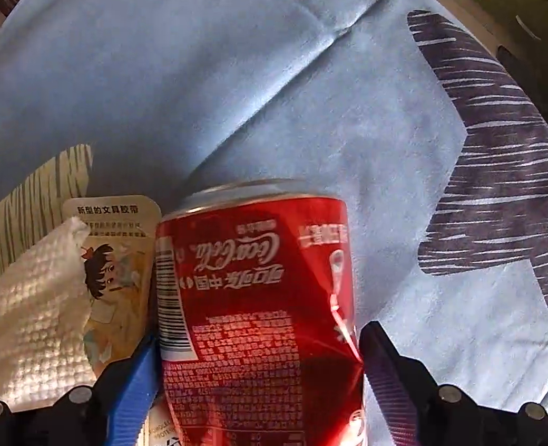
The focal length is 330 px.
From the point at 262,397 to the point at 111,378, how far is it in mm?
46

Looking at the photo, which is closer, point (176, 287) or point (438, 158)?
point (176, 287)

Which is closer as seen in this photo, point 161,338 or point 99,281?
point 161,338

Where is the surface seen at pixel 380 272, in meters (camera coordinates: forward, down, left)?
(0.149, 0.023, -0.052)

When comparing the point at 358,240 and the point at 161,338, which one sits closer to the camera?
the point at 161,338

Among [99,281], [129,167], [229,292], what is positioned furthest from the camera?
[129,167]

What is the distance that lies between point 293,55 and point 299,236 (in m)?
0.112

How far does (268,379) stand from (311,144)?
10.9cm

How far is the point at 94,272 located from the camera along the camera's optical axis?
124 millimetres

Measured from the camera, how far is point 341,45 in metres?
0.155

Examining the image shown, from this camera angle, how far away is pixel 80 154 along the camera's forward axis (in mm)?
147

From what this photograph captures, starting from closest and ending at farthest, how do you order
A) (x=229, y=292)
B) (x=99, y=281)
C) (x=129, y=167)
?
1. (x=229, y=292)
2. (x=99, y=281)
3. (x=129, y=167)

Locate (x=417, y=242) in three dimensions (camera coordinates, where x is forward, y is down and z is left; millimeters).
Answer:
(152, 9, -72)

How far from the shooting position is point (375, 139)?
0.155 metres

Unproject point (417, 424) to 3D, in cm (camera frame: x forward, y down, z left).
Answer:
(6.4, 4.9, -3.7)

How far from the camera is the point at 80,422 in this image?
0.058 metres

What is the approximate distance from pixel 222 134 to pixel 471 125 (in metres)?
0.137

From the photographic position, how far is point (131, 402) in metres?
0.076

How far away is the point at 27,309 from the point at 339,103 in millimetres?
178

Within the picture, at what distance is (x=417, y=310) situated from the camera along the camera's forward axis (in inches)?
5.81

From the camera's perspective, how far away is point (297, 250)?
9.4 centimetres

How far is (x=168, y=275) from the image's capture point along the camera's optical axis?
0.102 metres

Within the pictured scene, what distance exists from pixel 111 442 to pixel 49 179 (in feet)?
0.466
